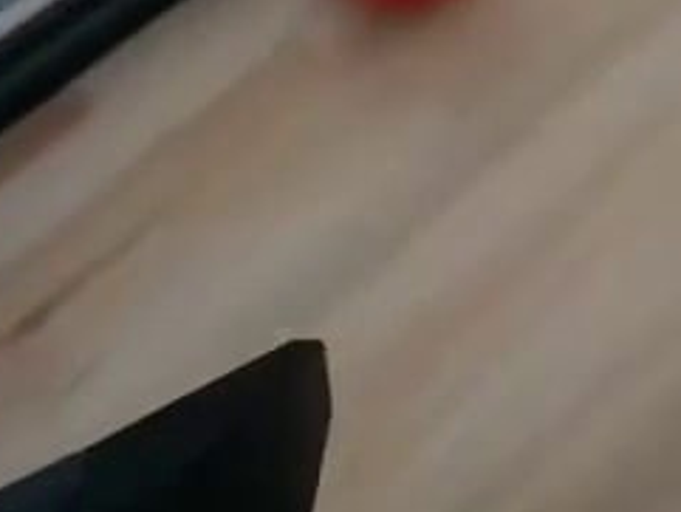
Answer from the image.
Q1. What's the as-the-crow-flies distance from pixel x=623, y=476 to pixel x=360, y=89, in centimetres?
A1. 18.0 centimetres

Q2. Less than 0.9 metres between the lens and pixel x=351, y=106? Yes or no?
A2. yes

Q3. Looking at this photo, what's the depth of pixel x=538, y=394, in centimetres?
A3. 33.2 centimetres

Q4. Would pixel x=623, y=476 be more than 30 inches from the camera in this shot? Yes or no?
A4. no

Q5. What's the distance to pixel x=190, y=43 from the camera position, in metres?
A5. 0.380 metres

